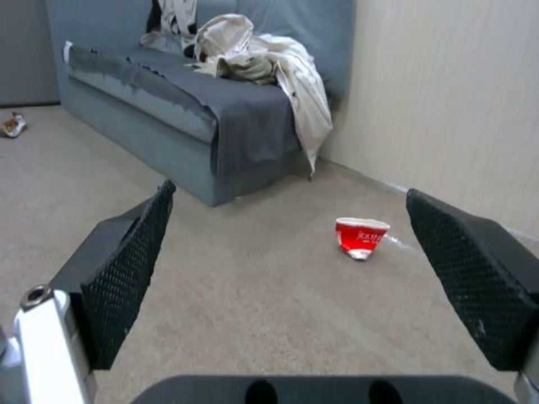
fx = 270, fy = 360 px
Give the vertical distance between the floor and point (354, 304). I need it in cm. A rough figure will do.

0 centimeters.

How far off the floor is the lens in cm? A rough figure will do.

40 centimeters.

